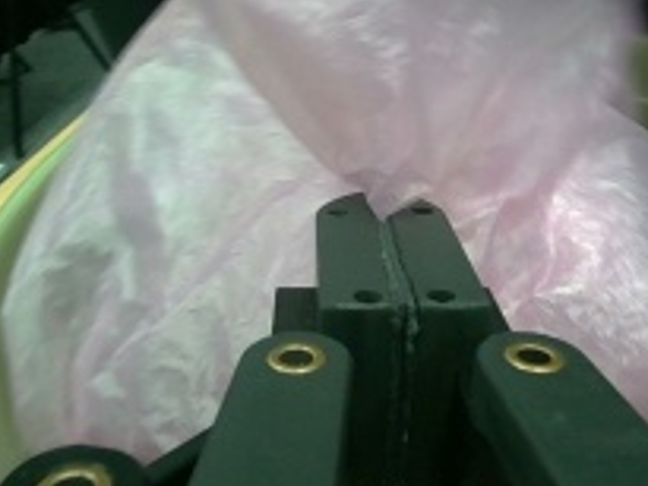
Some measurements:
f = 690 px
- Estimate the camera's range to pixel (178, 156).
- about 15.4 centimetres
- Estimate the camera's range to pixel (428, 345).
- about 8.5 centimetres
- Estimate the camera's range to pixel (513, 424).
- about 6.5 centimetres
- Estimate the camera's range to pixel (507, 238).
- about 12.4 centimetres
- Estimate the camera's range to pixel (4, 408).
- about 15.8 centimetres
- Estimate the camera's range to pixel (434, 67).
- about 13.1 centimetres
